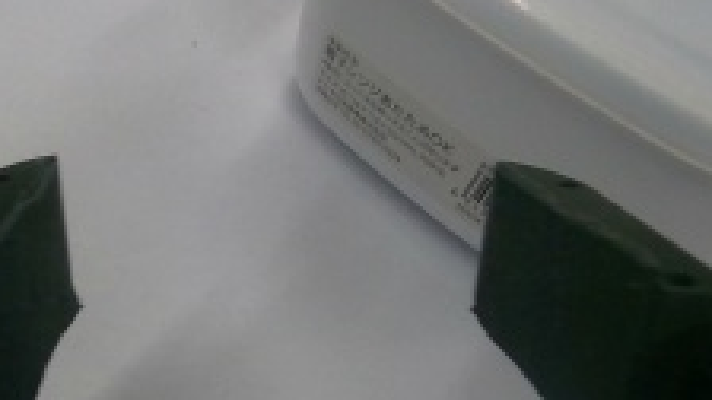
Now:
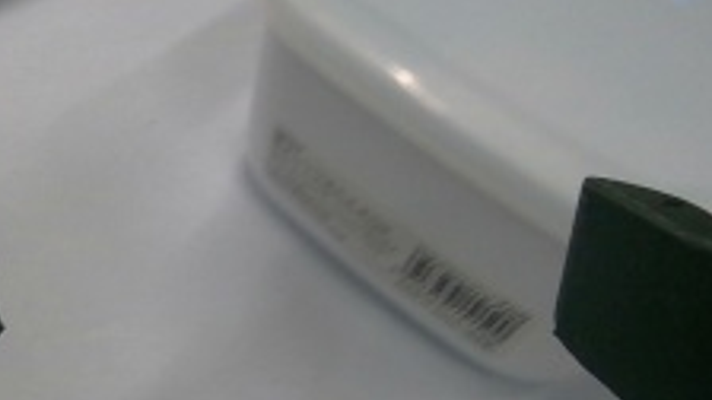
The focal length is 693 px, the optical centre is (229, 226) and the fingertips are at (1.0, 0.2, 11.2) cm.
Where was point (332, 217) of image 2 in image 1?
[388, 137]
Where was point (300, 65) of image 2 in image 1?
out of view
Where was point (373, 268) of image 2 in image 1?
[430, 191]
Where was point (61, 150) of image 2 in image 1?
[99, 73]
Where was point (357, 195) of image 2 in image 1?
[417, 110]
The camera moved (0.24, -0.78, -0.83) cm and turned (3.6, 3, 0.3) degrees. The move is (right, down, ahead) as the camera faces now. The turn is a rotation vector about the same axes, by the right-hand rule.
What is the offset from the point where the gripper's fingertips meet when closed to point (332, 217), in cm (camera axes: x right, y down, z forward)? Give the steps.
Same point in image 1: (388, 137)
Lens distortion: small
Corrected for the turn = (388, 137) rotated by (-3.6, -3, -0.3) degrees = (349, 181)
Parallax in y = 181 − 217 = -36 px
Pixels from centre = 181 − 226 = -45 px
Depth = (focal length × move down − pixels from centre × move ahead) / parallax = (693 × (-0.78) − (-45) × (-0.83)) / (-36) = (-540.54 − 37.35) / (-36) = -577.89 / (-36) = 16.1 cm
Right of the camera = (x − centre x) × depth / focal length = (332 − 229) × 16.1 / 693 = 2.4 cm
Down from the camera = (y − centre y) × depth / focal length = (217 − 226) × 16.1 / 693 = -0.2 cm
From the fingertips = (right, down, depth) − fingertips = (2.4, -0.2, 16.1) − (1.0, 0.2, 11.2) = (1.4, -0.4, 4.9) cm
Between the fingers? no
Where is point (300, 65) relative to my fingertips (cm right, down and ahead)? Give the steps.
Same point in image 1: out of view, so can't triangulate
Depth by eye ≈ 14.3 cm
Right of the camera = (x − centre x) × depth / focal length = (300 − 229) × 14.3 / 693 = 1.5 cm
Down from the camera = (y − centre y) × depth / focal length = (65 − 226) × 14.3 / 693 = -3.3 cm
From the fingertips = (right, down, depth) − fingertips = (1.5, -3.3, 14.3) − (1.0, 0.2, 11.2) = (0.5, -3.5, 3.1) cm
Between the fingers? no
